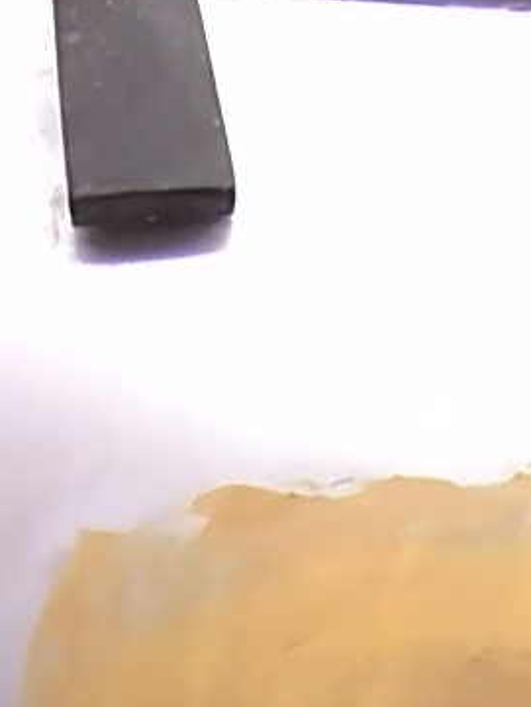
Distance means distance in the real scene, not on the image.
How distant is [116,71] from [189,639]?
25.6cm

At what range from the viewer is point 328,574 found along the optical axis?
385 mm

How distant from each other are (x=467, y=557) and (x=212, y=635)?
9.6 cm

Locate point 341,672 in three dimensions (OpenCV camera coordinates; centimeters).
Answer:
(2.6, 11.0, 37.3)

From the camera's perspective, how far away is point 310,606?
1.247 ft

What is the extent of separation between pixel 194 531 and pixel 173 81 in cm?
20.7

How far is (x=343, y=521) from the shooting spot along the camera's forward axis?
396 mm

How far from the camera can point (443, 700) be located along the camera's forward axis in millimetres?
371

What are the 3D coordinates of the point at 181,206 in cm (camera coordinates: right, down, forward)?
(-3.6, -6.1, 46.1)

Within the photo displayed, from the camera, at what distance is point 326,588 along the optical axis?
0.383m

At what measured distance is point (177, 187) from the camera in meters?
0.455

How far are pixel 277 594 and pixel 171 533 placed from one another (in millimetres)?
44

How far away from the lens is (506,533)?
399 millimetres

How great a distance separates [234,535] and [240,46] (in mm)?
244

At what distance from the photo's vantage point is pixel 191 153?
18.08 inches

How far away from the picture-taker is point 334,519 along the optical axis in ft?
1.300

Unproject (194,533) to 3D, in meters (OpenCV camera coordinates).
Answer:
(-0.026, 0.065, 0.391)

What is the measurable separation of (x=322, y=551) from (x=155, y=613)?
6.3cm
